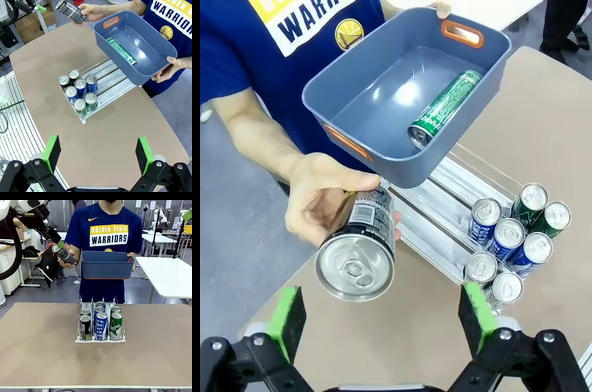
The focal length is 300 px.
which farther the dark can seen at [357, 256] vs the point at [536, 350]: dark can seen at [357, 256]
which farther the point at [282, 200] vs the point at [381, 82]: point at [282, 200]
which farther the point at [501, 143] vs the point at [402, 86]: point at [501, 143]
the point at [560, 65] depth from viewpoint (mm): 765
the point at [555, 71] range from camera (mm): 757
